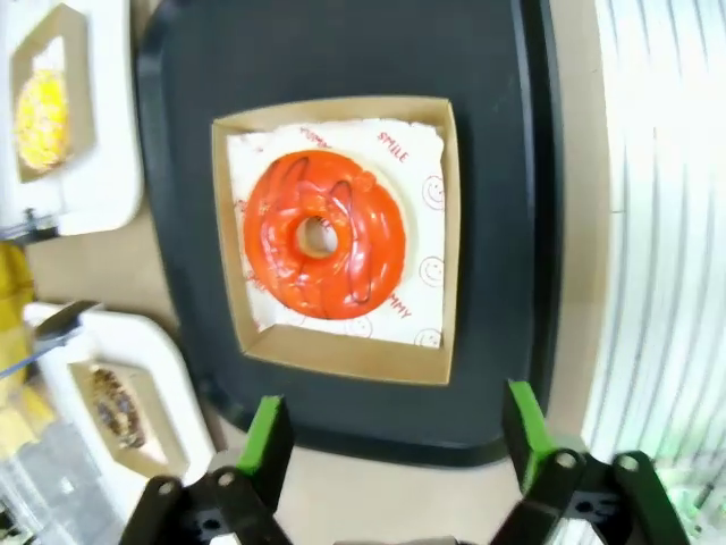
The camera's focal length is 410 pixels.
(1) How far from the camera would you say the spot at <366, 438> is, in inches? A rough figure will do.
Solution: 11 in.
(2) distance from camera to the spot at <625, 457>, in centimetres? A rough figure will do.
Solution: 8 cm.
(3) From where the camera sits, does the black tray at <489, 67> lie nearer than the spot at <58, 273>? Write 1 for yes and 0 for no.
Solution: 1
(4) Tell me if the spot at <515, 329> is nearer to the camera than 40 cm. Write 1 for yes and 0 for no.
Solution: 1
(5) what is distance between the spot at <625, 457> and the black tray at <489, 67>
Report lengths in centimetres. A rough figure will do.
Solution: 19 cm.
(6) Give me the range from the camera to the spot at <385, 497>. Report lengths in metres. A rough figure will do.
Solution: 0.31 m.
